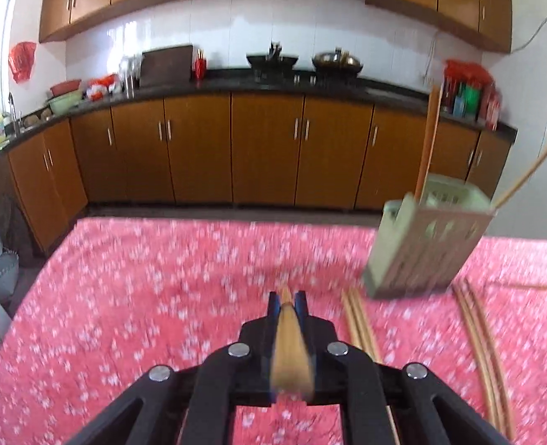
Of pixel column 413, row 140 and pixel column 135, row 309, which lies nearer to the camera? Pixel column 135, row 309
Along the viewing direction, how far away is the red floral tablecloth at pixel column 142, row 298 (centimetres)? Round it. 27 cm
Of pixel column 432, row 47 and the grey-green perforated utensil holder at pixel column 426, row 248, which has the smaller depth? The grey-green perforated utensil holder at pixel column 426, row 248
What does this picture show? A black gripper holds a wooden stick-like object above a cloth-covered table with a pale green basket and more wooden sticks, in front of a kitchen counter with brown cabinets.
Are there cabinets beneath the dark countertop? Yes, brown ones
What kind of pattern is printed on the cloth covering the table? Floral
